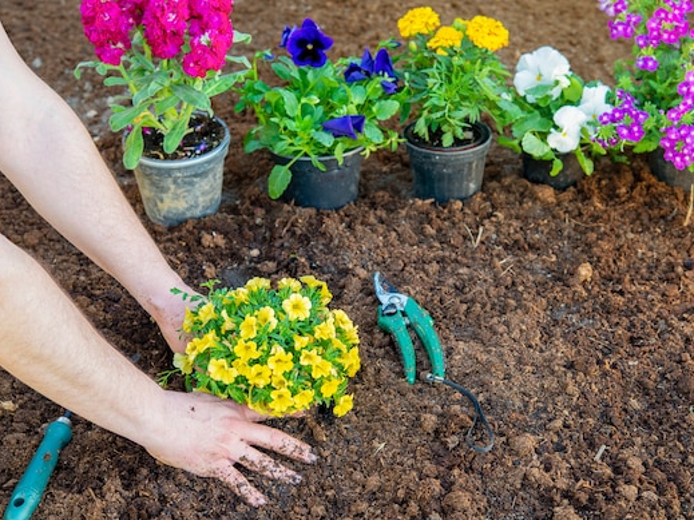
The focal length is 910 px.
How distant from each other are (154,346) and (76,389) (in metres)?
0.68

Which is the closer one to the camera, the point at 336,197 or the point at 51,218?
the point at 51,218

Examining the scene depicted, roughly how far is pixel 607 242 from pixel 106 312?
154cm

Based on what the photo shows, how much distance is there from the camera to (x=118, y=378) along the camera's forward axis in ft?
6.26

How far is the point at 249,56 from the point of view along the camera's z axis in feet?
12.9

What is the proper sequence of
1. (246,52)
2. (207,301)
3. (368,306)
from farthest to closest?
(246,52) → (368,306) → (207,301)

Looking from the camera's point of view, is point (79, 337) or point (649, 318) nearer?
point (79, 337)

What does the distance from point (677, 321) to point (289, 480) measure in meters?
1.19

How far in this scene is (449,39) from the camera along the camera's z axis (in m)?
2.90

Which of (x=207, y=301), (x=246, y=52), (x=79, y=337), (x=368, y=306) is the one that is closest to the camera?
(x=79, y=337)

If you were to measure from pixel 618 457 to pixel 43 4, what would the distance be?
3.56m

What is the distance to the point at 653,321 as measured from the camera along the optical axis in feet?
8.37

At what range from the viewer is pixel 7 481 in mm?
2190

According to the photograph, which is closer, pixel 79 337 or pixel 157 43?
pixel 79 337

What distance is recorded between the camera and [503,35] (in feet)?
9.37

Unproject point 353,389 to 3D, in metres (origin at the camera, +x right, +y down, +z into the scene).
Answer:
(0.02, 0.34, 2.35)

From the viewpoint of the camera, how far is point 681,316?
101 inches

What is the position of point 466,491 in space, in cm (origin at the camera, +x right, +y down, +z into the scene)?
(28, 54, 210)

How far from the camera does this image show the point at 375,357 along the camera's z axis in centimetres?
244

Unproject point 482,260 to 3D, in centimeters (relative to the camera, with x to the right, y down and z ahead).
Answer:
(42, 0, 278)

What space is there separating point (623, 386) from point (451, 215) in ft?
2.77

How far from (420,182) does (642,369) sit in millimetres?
982

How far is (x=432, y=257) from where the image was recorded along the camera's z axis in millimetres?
2774
